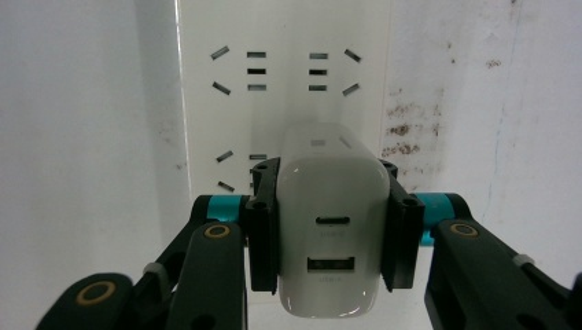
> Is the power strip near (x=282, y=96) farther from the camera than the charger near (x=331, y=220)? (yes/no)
Yes.
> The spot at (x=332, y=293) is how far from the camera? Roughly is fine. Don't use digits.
Nine centimetres.
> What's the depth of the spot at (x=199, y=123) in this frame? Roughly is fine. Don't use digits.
Twelve centimetres.
